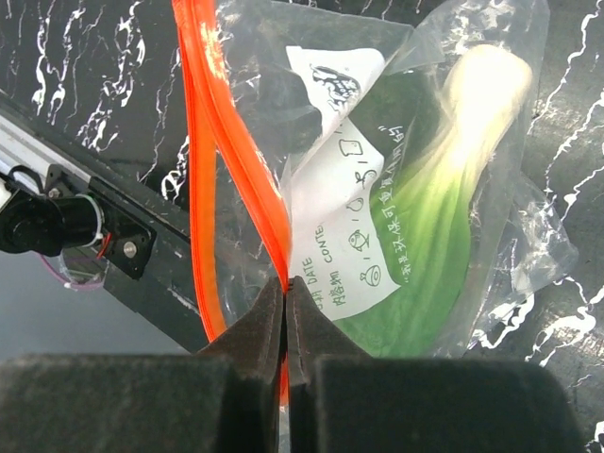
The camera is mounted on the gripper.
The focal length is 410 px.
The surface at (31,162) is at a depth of 56.1 cm.
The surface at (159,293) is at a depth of 48.2 cm.
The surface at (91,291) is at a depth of 53.6 cm.
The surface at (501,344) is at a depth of 32.8 cm.
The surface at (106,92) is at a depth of 48.0 cm.
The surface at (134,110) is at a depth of 46.4 cm.
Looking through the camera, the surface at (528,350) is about 32.0 cm away.
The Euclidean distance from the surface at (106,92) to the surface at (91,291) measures 25.7 cm.
